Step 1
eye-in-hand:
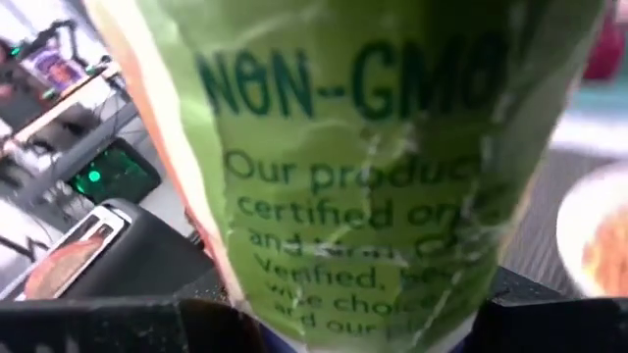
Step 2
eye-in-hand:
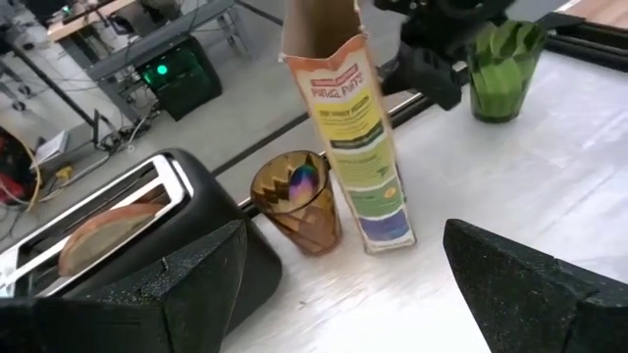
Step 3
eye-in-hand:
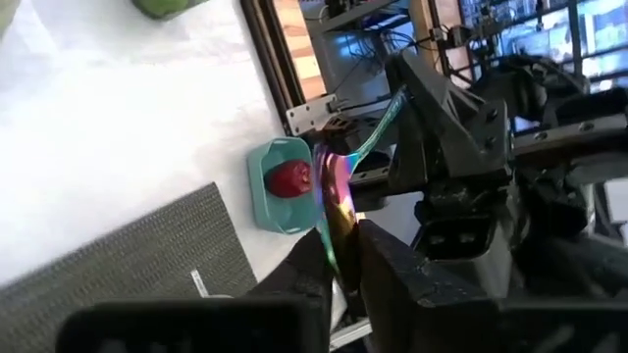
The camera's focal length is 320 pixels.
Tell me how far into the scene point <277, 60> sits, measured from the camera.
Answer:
23.7 inches
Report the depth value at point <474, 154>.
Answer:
7.0 inches
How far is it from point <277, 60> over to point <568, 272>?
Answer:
21.5 inches
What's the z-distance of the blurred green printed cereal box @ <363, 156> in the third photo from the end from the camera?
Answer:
1.8 inches
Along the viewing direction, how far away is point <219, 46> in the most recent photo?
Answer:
19.7 inches
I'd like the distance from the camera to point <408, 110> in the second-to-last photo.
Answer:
20.1 inches
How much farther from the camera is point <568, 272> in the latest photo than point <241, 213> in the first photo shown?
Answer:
5.8 inches
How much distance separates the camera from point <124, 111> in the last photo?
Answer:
14.7 inches
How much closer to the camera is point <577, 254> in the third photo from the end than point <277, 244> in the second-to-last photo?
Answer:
6.6 inches
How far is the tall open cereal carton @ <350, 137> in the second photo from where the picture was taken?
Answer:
9.9 inches
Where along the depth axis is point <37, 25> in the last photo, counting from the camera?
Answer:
12.4 inches
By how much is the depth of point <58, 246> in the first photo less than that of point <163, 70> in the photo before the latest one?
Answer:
77.4 inches
